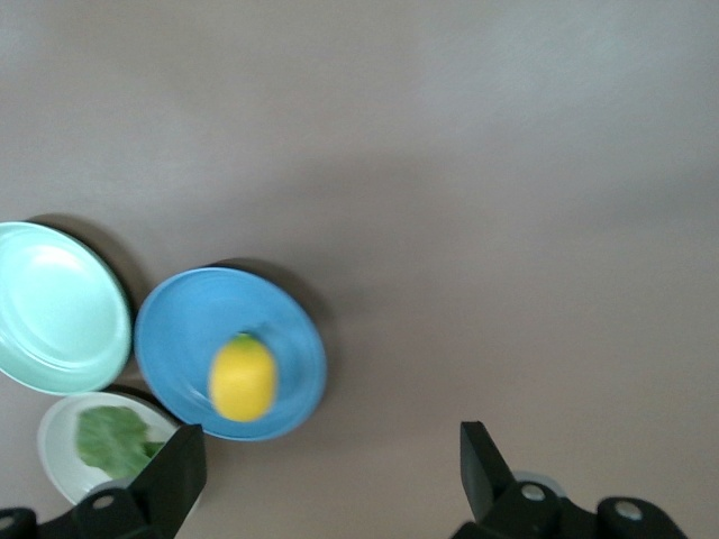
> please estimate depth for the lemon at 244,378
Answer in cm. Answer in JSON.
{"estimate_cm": 41.7}
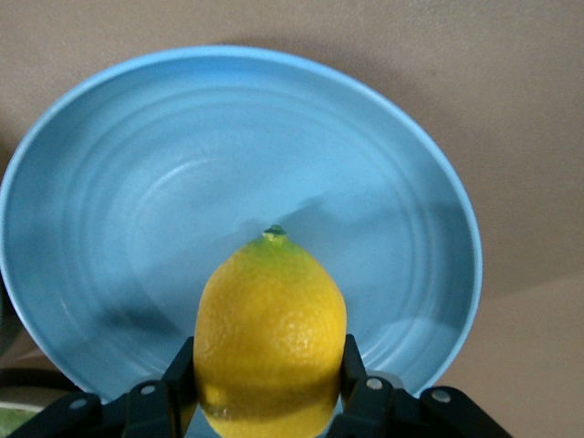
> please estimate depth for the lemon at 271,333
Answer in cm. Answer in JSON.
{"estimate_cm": 11.8}
